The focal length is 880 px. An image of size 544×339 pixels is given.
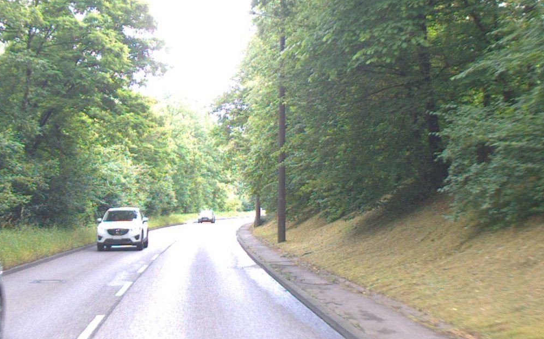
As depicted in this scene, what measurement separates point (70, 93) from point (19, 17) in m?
14.6

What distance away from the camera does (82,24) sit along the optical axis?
3340 cm

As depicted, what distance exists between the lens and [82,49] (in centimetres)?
3974

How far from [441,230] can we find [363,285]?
3942mm

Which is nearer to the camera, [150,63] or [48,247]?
[48,247]

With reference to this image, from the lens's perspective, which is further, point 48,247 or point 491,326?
point 48,247

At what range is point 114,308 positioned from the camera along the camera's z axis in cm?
1373

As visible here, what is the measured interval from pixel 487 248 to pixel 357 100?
1108cm

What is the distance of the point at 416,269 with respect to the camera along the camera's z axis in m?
16.8

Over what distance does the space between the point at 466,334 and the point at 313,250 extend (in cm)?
1814

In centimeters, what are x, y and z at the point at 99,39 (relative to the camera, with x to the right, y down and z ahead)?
(-667, -479, 3379)

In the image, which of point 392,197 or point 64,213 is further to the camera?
point 64,213

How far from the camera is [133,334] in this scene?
11.1 m

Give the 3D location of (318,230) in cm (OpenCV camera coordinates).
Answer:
(182, 233, 3522)

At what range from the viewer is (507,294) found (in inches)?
471

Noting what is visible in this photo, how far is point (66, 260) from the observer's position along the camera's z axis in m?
28.5

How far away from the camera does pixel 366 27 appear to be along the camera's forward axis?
20143 millimetres

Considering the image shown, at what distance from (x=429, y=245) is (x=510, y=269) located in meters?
5.13

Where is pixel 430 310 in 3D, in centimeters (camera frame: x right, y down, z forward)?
(214, 183, 1205)

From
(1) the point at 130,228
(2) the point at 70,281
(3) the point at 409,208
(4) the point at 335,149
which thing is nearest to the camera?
(2) the point at 70,281

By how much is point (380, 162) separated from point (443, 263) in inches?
410

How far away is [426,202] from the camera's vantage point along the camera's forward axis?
87.5ft

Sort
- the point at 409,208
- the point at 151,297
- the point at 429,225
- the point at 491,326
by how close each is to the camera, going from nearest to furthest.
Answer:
1. the point at 491,326
2. the point at 151,297
3. the point at 429,225
4. the point at 409,208
